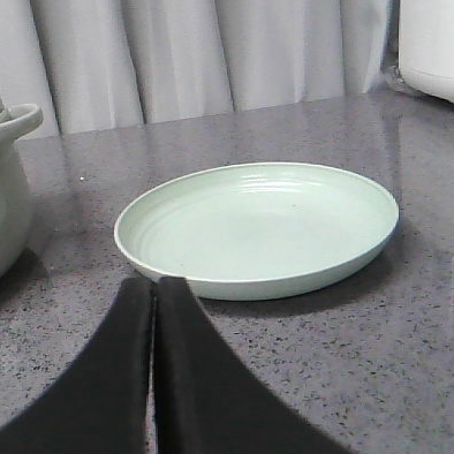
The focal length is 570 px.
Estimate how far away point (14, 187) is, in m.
0.41
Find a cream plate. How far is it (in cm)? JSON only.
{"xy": [264, 229], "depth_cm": 43.1}
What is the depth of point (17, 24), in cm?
76.4
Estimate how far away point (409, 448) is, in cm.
23.8
